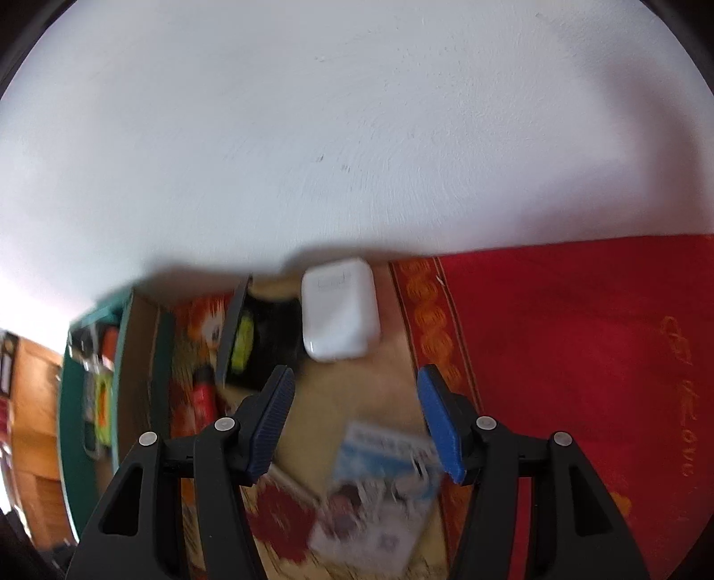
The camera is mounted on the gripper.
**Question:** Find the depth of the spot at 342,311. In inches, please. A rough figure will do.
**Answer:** About 6 inches.

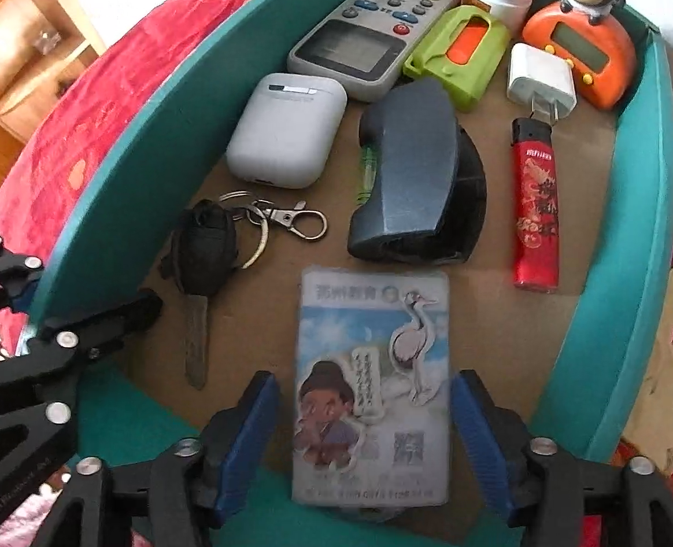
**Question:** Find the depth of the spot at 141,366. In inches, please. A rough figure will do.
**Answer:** About 5 inches.

